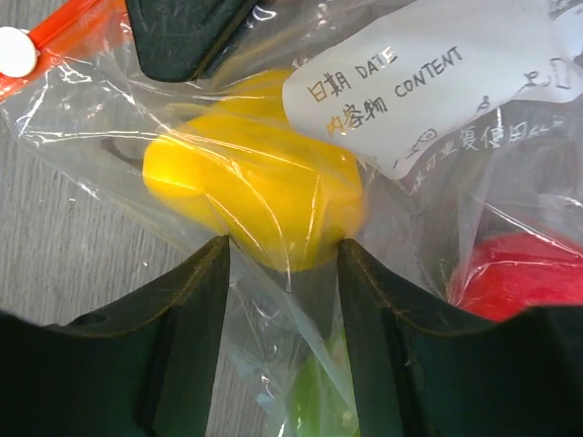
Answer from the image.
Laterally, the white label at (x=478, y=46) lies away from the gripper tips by 7 cm right.
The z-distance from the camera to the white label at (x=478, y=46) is 13 cm.
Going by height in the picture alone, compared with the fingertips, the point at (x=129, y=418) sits lower.
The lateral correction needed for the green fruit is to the right.
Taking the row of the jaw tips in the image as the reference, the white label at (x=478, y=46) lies above it.
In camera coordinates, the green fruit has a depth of 20 cm.
